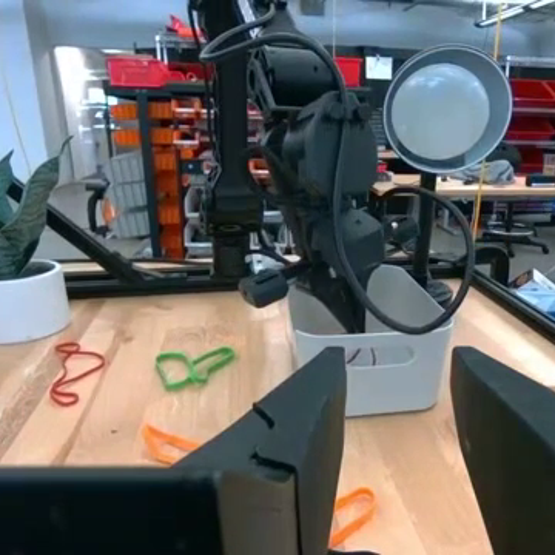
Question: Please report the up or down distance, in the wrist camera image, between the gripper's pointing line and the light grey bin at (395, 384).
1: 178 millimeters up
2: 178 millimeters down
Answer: 2

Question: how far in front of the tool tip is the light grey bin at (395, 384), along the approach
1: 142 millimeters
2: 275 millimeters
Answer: 2

